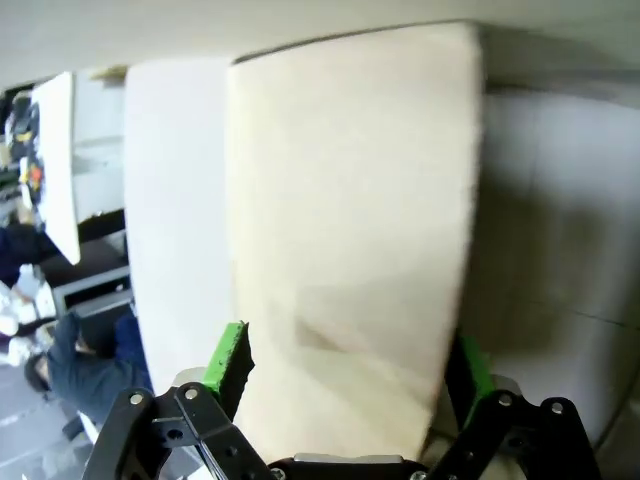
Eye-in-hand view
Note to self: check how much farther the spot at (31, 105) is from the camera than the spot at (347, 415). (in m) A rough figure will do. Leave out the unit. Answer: 0.92
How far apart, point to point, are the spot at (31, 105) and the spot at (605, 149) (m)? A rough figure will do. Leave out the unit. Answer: 1.73
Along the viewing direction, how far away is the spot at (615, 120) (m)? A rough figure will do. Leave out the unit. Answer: 0.14
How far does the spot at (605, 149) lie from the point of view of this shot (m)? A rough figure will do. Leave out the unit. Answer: 0.15
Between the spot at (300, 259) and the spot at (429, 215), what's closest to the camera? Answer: spot at (429, 215)
